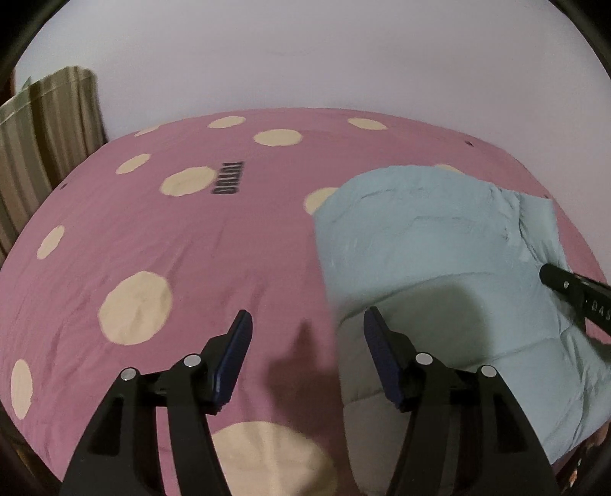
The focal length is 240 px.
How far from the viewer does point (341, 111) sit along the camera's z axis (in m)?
0.639

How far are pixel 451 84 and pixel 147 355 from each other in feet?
3.407

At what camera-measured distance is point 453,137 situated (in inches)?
23.80

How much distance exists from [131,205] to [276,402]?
0.391 m

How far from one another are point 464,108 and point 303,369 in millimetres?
976

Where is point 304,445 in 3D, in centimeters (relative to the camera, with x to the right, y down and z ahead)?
(-0.3, 14.0, 13.0)

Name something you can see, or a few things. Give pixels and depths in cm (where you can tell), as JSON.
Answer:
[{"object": "plain pale wall", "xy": [306, 57], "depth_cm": 54.3}, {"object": "striped beige curtain", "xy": [46, 126]}, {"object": "pale blue quilted puffer jacket", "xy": [439, 244]}, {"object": "pink bed cover", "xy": [153, 229], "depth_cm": 28.0}]

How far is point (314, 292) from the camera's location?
0.227m

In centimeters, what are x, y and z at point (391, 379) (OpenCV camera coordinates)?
(2.9, 4.4, 7.1)

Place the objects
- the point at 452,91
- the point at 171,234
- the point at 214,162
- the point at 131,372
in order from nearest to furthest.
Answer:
the point at 131,372 → the point at 171,234 → the point at 214,162 → the point at 452,91

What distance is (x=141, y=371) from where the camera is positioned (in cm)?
15.2

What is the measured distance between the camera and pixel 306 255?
260mm

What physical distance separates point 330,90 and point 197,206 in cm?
61.1

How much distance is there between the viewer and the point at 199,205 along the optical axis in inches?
12.46

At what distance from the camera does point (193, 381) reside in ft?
0.205

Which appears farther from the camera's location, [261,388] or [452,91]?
[452,91]

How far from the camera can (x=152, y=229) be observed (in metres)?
0.280

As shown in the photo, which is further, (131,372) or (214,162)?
(214,162)
